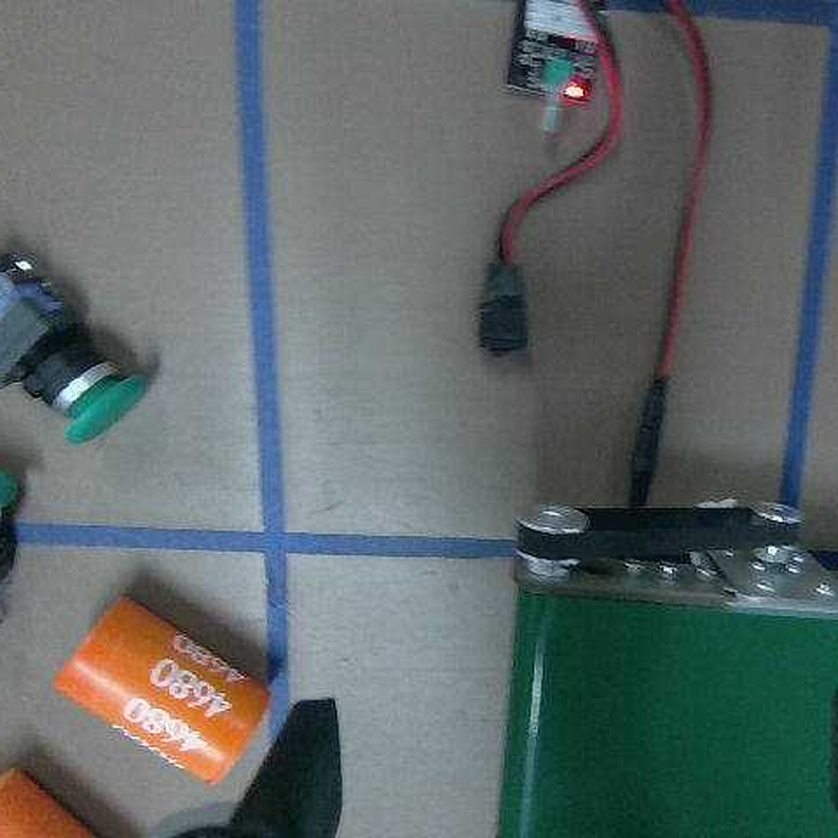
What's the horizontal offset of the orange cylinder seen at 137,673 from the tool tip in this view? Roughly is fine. Taken left-right from the claw, the orange cylinder seen at 137,673 is located 17 centimeters left.
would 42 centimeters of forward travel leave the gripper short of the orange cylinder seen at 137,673 no
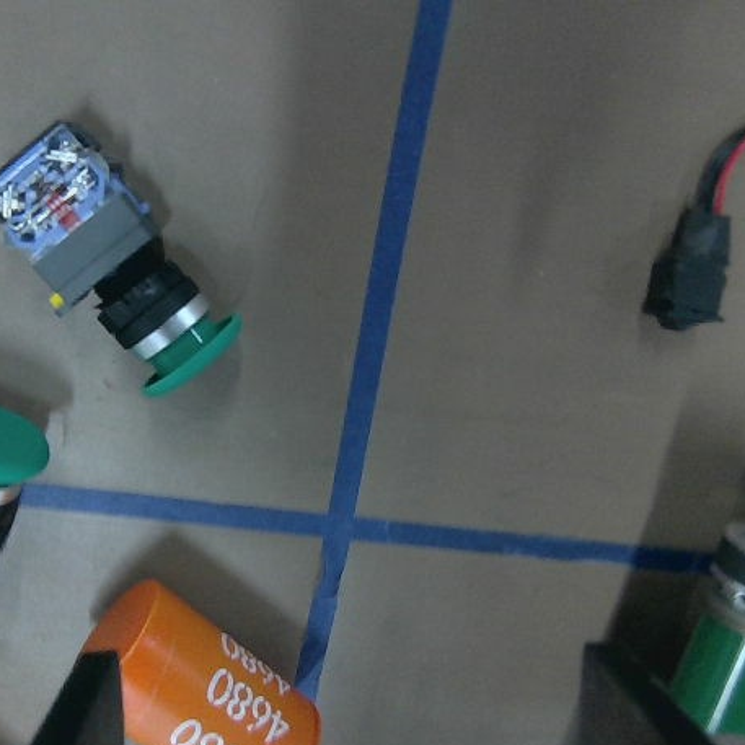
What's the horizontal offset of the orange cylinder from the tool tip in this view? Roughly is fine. Taken left-right from the claw, the orange cylinder is located 4 centimeters left.
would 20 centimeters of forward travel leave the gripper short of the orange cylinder no
